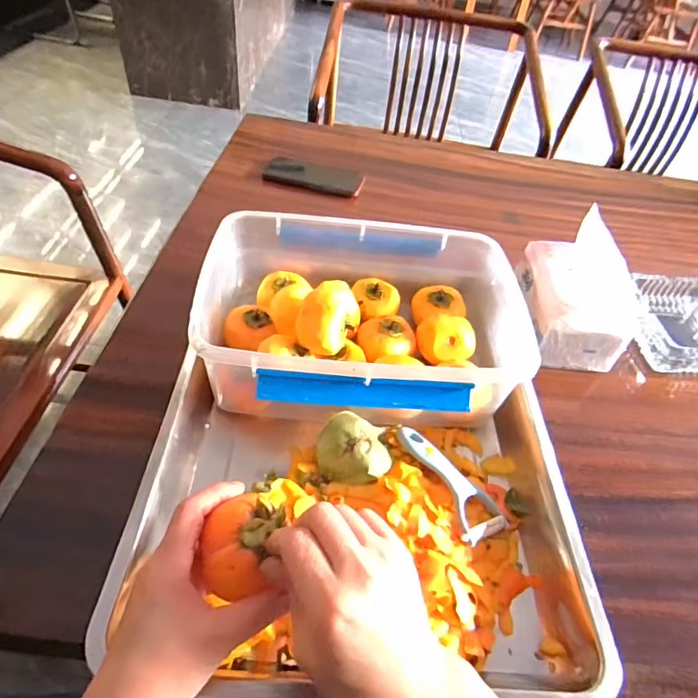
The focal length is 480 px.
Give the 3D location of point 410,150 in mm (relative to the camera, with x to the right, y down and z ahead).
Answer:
(114, -368, 881)

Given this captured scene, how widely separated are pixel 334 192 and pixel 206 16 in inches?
83.94

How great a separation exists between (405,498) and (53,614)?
0.906ft

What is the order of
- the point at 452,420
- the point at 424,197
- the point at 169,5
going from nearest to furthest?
the point at 452,420 < the point at 424,197 < the point at 169,5

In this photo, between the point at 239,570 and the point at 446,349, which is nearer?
the point at 239,570

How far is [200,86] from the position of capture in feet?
8.292

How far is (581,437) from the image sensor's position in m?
0.501

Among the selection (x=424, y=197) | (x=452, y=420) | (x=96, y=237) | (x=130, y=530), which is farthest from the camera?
(x=96, y=237)

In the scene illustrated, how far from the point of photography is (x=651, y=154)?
1598 mm

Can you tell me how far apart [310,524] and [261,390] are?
0.160 metres

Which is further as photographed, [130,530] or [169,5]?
[169,5]

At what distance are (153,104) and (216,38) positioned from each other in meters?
0.460

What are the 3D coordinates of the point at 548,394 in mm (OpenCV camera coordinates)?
(222, 50, 532)

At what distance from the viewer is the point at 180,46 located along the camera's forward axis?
2.399 metres

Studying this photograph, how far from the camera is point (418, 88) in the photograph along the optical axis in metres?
1.537

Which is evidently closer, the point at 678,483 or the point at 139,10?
the point at 678,483

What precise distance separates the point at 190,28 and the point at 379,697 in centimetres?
286.1

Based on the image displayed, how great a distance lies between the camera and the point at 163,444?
39.0cm

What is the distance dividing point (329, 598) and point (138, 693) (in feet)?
0.348

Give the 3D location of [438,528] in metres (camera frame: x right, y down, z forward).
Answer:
(0.070, 0.141, 0.375)

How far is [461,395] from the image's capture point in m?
0.419

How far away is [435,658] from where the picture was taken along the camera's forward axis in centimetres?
25.0

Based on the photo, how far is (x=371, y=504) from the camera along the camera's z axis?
15.40 inches
